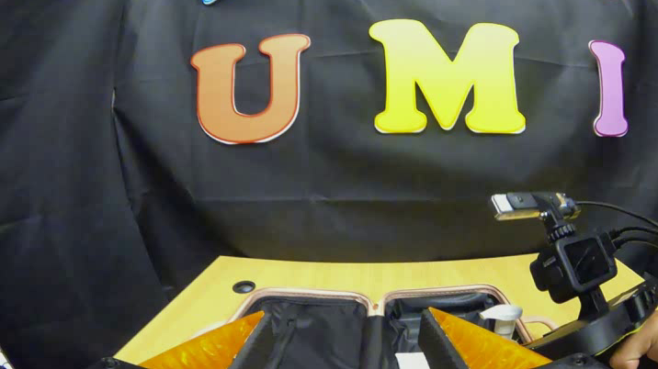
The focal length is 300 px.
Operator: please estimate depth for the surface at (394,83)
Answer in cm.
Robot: 55.2
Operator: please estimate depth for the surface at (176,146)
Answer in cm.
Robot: 67.3
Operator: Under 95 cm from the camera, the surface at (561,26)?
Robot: yes
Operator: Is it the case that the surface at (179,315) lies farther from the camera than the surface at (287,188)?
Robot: no
